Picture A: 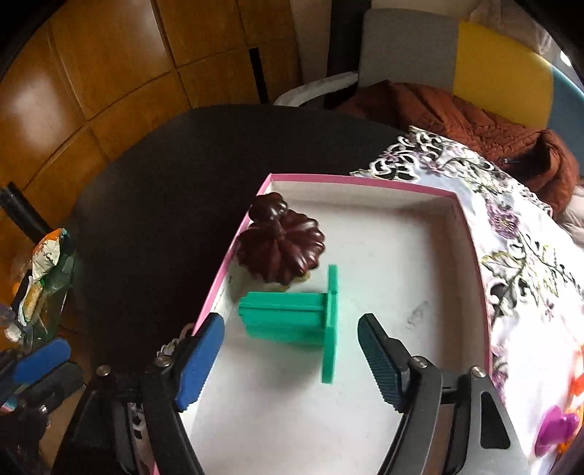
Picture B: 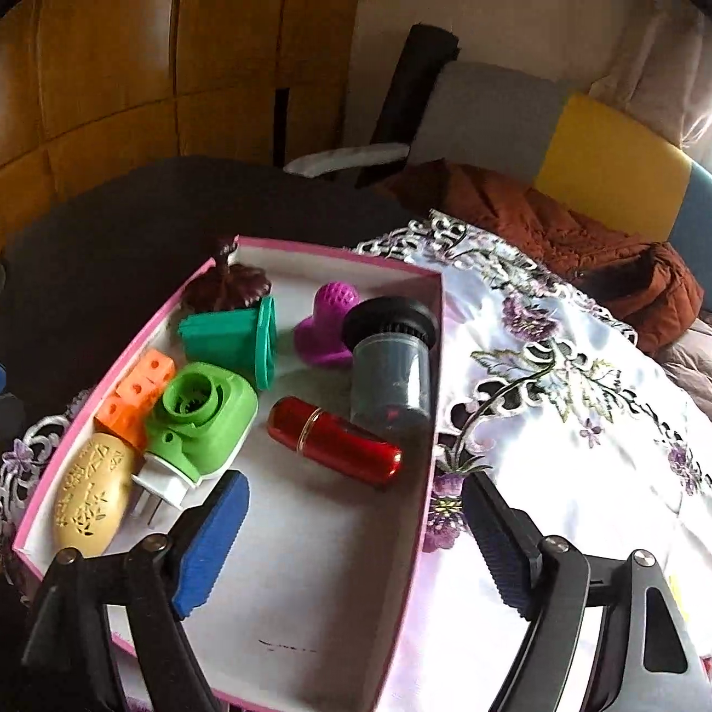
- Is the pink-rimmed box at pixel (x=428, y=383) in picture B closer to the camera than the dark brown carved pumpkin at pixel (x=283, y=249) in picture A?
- no
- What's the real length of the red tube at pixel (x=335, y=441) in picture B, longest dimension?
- ~0.069 m
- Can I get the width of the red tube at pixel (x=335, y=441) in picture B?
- ~0.025 m
